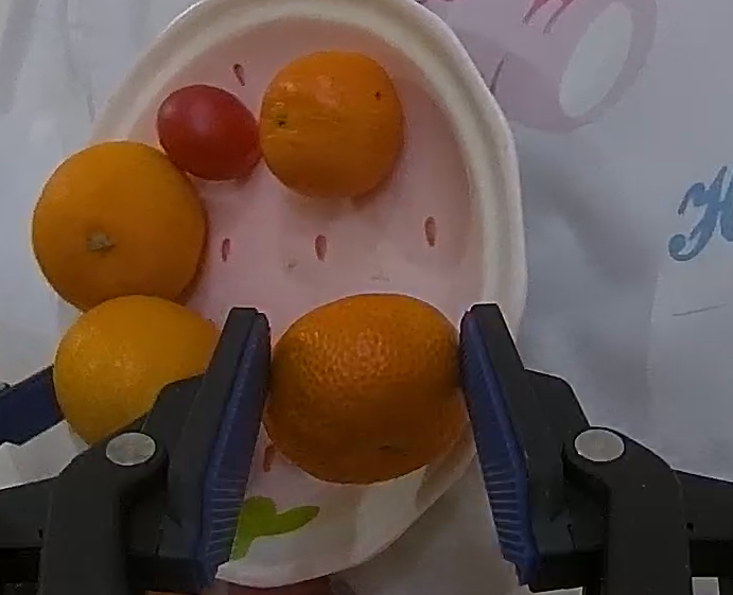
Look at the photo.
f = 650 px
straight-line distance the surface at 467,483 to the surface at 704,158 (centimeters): 10
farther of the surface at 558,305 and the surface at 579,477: surface at 558,305
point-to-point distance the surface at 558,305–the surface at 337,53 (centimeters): 9
